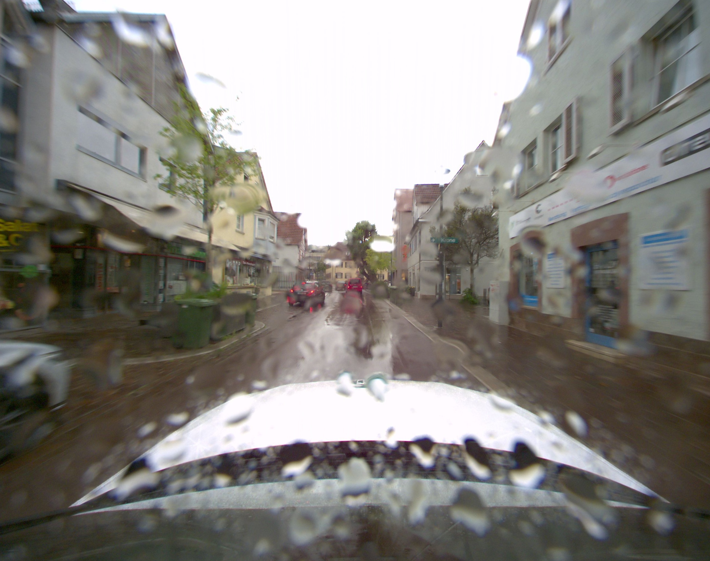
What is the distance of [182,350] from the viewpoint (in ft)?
18.3

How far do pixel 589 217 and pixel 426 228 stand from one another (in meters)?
16.0

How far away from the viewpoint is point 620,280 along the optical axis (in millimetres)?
4785

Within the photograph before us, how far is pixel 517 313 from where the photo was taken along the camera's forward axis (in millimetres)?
8342

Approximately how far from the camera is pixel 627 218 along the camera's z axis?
183 inches

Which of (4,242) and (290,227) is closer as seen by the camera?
(4,242)

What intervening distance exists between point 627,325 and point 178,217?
47.1 ft

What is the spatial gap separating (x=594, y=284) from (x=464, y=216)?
1207cm

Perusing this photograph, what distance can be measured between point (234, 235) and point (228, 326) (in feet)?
35.5

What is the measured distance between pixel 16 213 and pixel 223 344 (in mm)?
5654

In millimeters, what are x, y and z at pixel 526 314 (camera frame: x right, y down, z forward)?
(4944, 1040, 7870)

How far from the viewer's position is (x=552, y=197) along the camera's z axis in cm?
671

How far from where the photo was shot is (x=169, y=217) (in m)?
10.4

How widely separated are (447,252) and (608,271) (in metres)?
12.2

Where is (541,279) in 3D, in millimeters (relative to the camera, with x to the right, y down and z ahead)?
(4896, 18, 7166)

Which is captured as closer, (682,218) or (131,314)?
(682,218)

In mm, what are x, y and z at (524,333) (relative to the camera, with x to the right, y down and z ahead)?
(4679, 1533, 7572)

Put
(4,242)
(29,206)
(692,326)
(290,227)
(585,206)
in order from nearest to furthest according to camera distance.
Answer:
(692,326) → (585,206) → (4,242) → (29,206) → (290,227)

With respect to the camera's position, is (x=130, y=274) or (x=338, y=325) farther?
(x=130, y=274)

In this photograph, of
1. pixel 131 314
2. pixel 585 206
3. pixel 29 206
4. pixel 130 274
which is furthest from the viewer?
pixel 130 274

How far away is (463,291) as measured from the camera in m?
20.7

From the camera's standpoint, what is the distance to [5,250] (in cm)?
626

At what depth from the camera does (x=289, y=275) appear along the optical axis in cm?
3345
